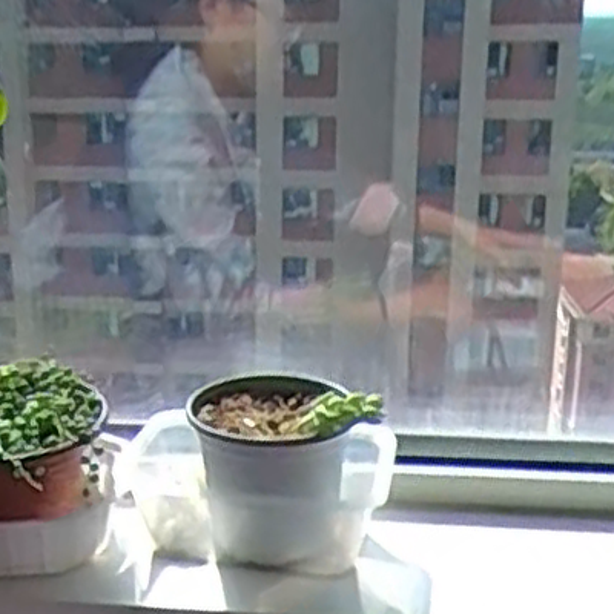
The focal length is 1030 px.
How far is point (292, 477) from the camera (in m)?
0.60
